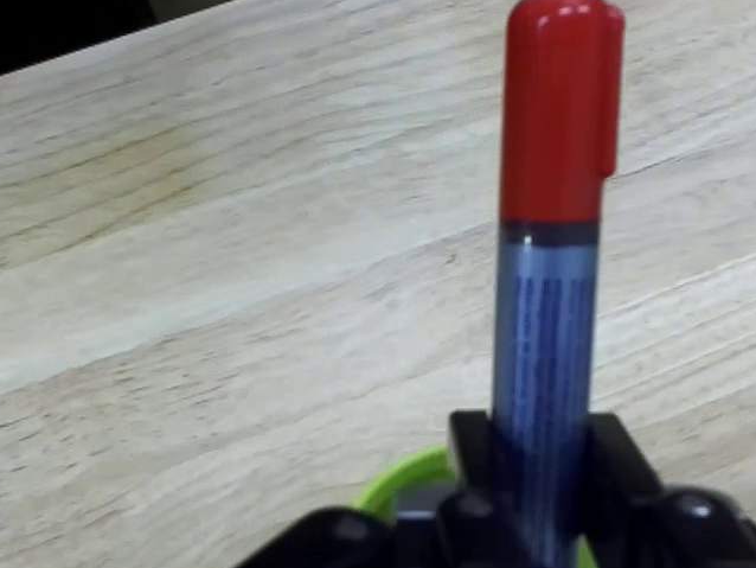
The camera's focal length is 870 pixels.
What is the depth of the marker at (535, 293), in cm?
15.2
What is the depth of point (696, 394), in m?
0.348
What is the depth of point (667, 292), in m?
0.358
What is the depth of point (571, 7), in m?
0.140
